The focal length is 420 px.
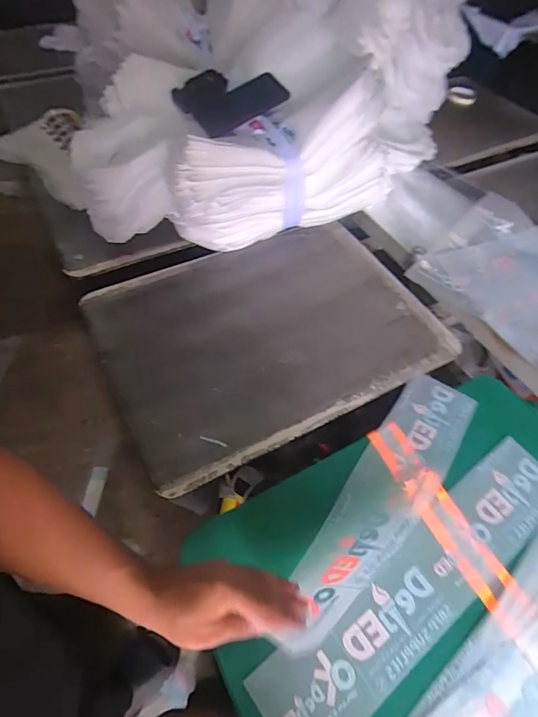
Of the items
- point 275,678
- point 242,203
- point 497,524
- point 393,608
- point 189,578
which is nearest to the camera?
point 189,578

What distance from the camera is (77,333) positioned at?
168.0 cm

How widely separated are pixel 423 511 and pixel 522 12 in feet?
8.249

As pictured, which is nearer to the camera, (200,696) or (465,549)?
(465,549)

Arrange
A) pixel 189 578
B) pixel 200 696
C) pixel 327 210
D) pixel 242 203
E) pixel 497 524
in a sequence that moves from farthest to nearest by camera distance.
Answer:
1. pixel 200 696
2. pixel 327 210
3. pixel 242 203
4. pixel 497 524
5. pixel 189 578

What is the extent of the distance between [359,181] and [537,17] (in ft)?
6.909

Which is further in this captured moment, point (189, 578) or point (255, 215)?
point (255, 215)

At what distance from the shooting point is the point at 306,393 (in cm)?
66.6

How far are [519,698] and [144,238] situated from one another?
89.6 centimetres

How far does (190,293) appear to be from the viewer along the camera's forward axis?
77.9cm

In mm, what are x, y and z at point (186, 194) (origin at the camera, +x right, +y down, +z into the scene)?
(-132, -264, 666)

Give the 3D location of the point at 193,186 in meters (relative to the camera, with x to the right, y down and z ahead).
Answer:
(-0.119, -0.271, 0.655)

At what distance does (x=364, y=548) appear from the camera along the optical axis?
50.1 centimetres

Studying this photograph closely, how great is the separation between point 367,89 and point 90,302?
0.598 m

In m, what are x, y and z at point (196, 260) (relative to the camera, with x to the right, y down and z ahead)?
(-0.145, -0.195, 0.828)

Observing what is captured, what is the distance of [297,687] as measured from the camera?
0.450m

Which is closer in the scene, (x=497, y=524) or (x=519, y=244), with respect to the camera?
(x=497, y=524)

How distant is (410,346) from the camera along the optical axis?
0.732 m

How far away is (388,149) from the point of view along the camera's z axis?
836mm

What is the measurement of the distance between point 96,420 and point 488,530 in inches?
55.87

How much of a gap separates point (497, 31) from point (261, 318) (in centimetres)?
226.6

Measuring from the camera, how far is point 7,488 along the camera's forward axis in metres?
0.343

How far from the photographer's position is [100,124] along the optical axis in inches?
29.51
